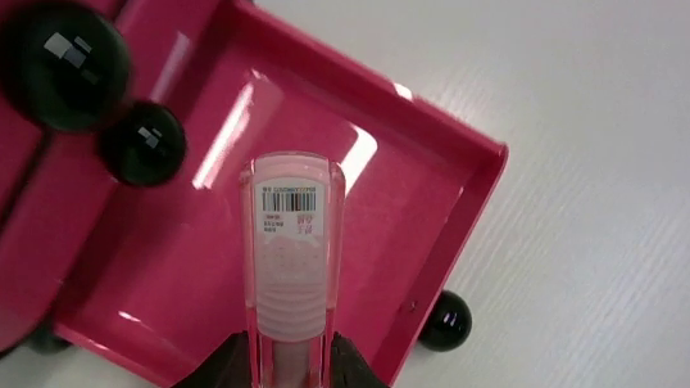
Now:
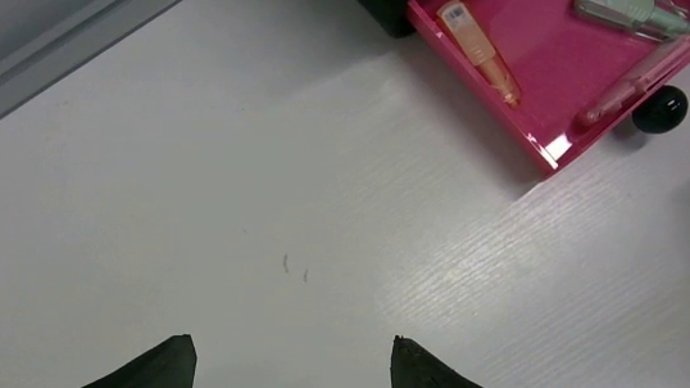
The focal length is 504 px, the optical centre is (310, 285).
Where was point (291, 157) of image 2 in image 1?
out of view
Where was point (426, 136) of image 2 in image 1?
out of view
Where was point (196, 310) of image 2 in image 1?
out of view
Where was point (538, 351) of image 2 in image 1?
out of view
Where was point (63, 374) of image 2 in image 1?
out of view
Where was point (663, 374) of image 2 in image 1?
out of view
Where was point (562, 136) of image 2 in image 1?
hidden
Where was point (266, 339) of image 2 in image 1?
out of view
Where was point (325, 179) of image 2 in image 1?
out of view
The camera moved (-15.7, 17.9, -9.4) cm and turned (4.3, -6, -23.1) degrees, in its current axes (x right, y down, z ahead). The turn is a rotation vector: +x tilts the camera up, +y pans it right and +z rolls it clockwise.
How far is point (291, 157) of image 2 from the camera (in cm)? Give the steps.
Same point in image 1: out of view, so can't triangulate
Depth ≈ 36.2 cm
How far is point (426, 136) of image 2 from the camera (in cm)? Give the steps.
Same point in image 1: out of view, so can't triangulate
Depth ≈ 35.8 cm
